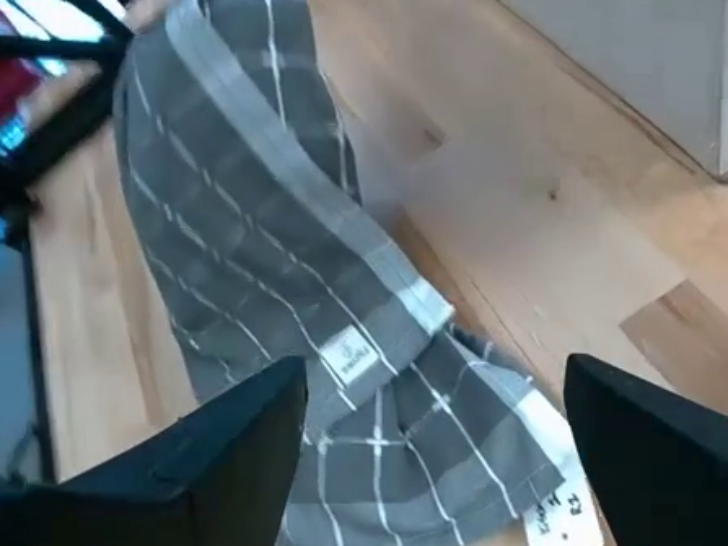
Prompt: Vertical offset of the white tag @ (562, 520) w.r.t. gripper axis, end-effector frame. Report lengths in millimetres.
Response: down: 137

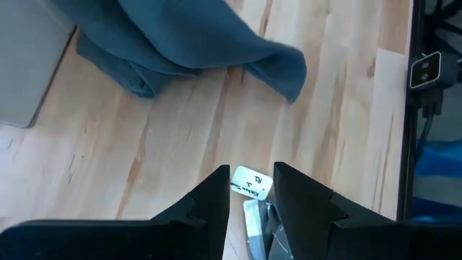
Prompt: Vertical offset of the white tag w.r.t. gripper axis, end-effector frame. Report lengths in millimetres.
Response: down: 107

